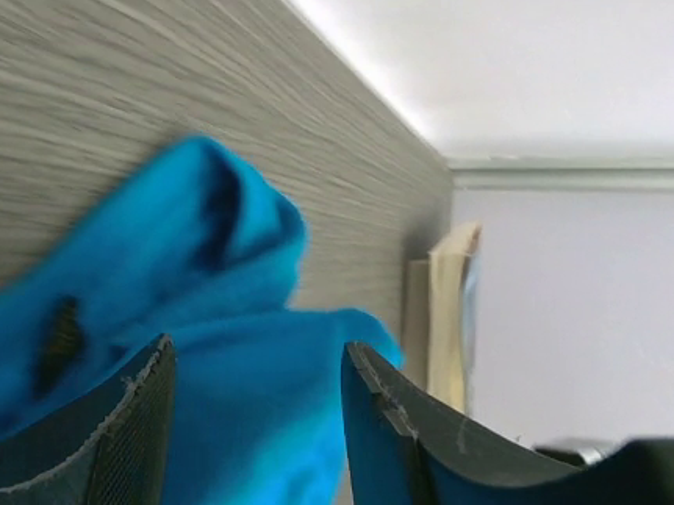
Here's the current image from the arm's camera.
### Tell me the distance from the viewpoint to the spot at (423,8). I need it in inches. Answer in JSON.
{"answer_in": 11.2}

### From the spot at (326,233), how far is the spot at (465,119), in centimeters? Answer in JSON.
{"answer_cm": 24.4}

